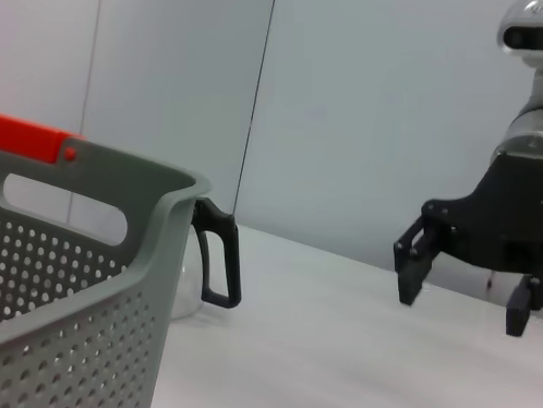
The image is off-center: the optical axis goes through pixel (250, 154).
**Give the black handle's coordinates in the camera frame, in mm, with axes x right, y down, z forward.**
(-39, 62, 642)

